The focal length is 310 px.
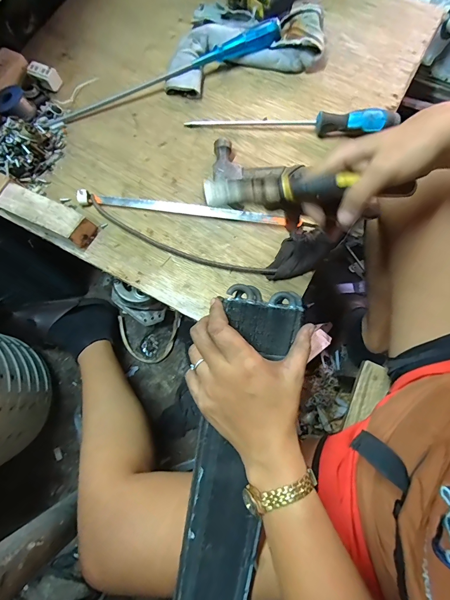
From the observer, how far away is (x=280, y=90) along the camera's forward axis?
1.601ft

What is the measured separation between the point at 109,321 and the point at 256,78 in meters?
0.566

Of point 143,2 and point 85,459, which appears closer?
point 85,459

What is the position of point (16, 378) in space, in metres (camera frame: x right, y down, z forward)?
(-0.378, 0.142, 0.563)

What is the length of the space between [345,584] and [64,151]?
60.2 centimetres

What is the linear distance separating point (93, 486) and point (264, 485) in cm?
26.6

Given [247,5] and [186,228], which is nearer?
[186,228]

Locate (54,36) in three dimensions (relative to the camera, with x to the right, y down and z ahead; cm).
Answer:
(-28.9, -44.8, 52.9)

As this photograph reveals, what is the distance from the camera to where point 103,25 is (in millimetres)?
529

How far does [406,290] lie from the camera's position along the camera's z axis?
40.9 centimetres

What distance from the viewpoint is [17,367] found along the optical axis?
1.906 feet

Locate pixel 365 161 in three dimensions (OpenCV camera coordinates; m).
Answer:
(0.121, -0.118, 0.267)

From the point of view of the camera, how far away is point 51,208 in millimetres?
414

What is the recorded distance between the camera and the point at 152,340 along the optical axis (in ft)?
2.449

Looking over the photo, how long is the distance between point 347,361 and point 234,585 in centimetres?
49.5

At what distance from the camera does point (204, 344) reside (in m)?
0.272

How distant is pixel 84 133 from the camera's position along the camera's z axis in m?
0.481

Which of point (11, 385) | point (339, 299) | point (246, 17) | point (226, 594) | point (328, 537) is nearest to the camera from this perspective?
point (328, 537)

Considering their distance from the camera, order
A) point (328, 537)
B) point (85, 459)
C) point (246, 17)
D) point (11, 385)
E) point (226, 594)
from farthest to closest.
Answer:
point (11, 385) > point (246, 17) > point (85, 459) > point (226, 594) > point (328, 537)

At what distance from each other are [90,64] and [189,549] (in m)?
0.695

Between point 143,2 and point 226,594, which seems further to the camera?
point 143,2

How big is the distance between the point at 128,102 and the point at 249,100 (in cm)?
19.1

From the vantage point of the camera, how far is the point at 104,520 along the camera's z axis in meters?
0.378
